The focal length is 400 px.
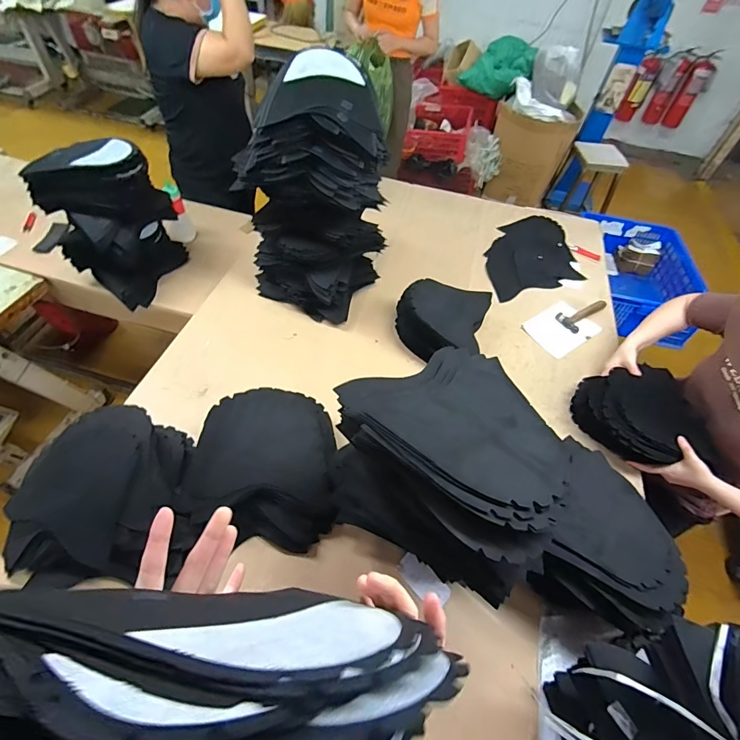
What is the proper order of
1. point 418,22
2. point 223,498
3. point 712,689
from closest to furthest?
point 712,689
point 223,498
point 418,22

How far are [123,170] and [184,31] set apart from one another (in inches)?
22.81

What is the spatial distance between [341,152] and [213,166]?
808 mm

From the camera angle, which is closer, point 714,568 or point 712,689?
point 712,689

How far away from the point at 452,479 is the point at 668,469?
0.690 metres

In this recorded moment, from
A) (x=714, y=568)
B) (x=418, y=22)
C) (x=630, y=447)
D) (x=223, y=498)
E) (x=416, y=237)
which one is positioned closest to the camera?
(x=223, y=498)

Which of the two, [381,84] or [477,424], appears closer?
[477,424]

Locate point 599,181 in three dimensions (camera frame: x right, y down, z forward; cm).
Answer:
(138.8, -114.3, 239.3)

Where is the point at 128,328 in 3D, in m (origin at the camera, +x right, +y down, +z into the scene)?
(-1.099, -0.189, 1.801)

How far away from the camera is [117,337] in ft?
5.849

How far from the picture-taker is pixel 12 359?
1.211 meters

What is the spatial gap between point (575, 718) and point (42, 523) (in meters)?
0.883

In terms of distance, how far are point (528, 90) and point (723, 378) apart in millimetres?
1889

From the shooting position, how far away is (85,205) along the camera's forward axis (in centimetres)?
95.1

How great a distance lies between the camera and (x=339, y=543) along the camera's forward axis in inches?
30.00

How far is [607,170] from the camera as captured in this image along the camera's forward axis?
2.283 meters

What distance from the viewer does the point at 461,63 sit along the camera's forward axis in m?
2.293

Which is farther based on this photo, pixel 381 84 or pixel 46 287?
pixel 381 84

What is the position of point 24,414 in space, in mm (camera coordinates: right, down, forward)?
(-1301, 166, 1486)

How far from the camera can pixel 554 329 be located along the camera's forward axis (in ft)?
3.731

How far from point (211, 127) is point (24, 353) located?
4.108ft

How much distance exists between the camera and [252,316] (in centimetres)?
106.7

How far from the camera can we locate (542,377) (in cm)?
103.8
